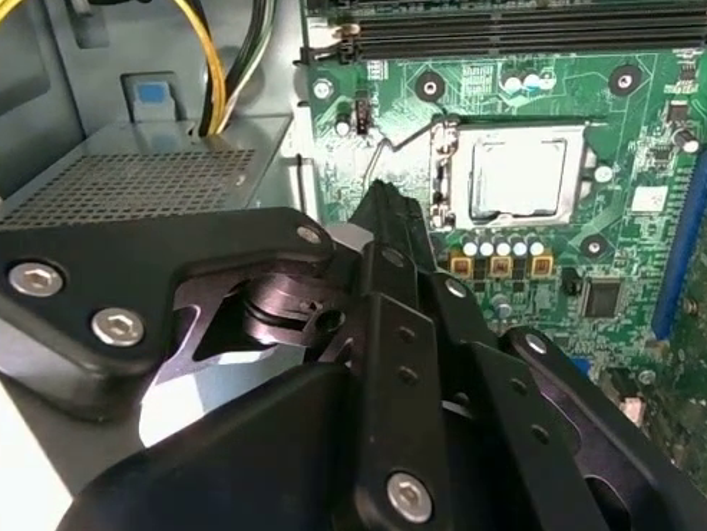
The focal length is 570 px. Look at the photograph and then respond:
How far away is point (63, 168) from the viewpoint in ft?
0.699

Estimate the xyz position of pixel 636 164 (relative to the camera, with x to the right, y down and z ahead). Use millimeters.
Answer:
(118, -42, 238)

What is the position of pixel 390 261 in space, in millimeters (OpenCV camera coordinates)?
(8, -1, 120)

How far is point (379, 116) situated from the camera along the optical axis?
0.776 feet

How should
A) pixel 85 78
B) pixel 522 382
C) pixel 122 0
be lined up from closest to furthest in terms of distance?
pixel 522 382 < pixel 122 0 < pixel 85 78

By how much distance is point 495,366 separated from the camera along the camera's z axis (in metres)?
0.099

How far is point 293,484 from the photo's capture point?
0.067m

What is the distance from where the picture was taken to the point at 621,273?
26.7 cm

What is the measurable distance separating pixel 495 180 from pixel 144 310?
0.191 m

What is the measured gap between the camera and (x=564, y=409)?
0.357 feet

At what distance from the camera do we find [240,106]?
247mm

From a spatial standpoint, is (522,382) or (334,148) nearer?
(522,382)

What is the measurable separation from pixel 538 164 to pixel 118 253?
192mm

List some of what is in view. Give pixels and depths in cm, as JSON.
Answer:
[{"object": "black linkage", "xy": [389, 349], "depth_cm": 8.8}]

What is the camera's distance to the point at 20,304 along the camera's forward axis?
2.65 inches

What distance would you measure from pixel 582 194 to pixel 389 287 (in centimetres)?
16.6

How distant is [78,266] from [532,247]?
0.213 meters

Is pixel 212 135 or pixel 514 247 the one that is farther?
pixel 514 247
